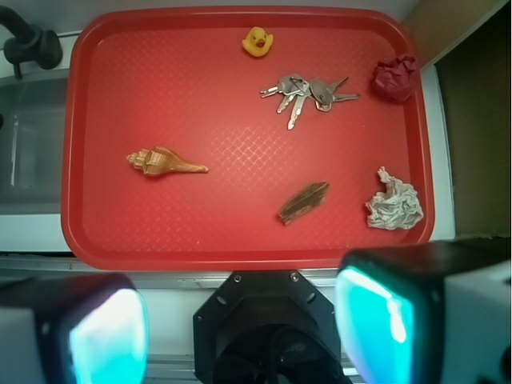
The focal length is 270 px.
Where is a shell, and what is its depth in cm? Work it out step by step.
Location: (163, 163)
Endpoints: (166, 149), (168, 172)
Size in the image = √((168 - 166)² + (172 - 149)²) = 23 px
Real size ≈ 2.4 cm
Distance = focal length × real size / size in the image = 270 × 2.4 / 23 = 28.2 cm
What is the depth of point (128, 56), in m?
0.304
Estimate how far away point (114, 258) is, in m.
0.278
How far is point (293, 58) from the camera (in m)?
0.309
